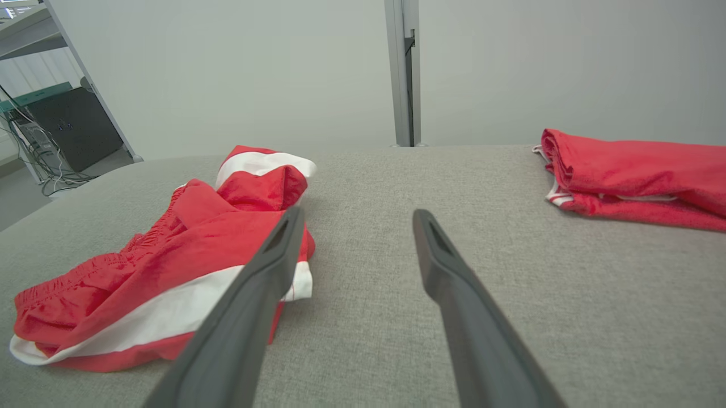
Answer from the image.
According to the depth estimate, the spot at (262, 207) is 232 mm from the camera.
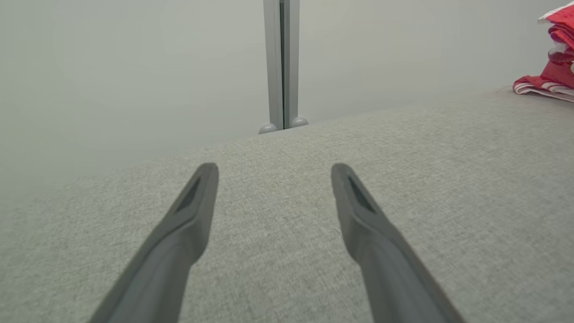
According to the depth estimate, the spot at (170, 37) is 455 mm from the camera.
